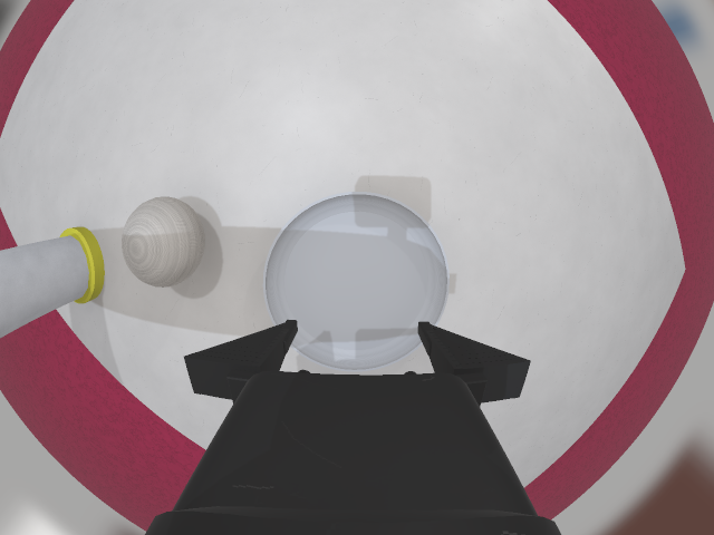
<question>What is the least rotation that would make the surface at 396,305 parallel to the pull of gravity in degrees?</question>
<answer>90 deg</answer>
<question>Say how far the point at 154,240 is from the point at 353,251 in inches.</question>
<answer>6.1 in</answer>
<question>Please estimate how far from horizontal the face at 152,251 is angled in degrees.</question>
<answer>22 deg</answer>
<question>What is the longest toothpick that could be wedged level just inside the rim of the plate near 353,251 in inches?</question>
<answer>6.0 in</answer>
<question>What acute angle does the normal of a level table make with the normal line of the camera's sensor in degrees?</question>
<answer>12 deg</answer>
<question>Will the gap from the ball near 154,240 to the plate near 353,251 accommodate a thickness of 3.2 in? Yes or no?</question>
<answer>no</answer>
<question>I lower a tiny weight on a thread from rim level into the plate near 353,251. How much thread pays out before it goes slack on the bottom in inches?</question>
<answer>0.5 in</answer>
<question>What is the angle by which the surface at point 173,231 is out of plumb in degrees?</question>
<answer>38 deg</answer>
